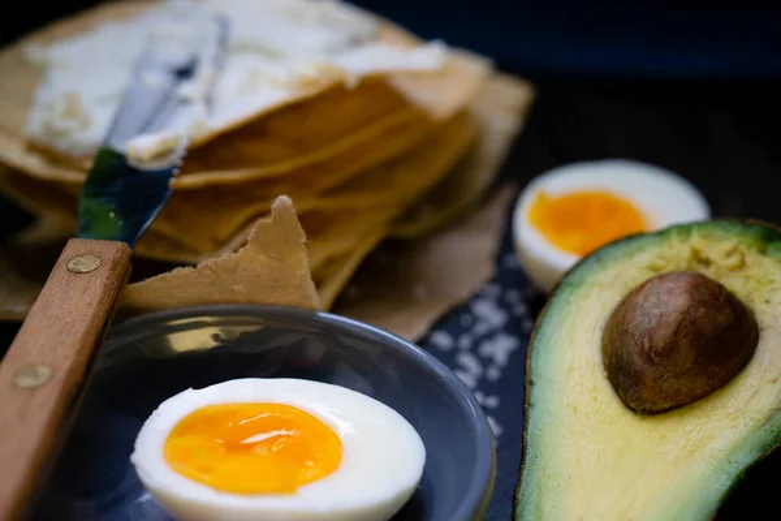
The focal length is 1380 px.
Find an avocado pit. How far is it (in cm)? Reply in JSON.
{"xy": [676, 341], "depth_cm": 30.0}
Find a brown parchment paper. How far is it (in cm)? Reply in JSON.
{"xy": [427, 272], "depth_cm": 39.5}
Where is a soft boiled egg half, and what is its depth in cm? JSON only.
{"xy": [594, 212], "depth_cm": 38.4}
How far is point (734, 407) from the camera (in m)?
0.295
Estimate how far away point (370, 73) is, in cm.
38.2
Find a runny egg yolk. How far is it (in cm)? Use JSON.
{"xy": [253, 448], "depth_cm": 27.6}
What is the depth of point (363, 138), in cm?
38.8
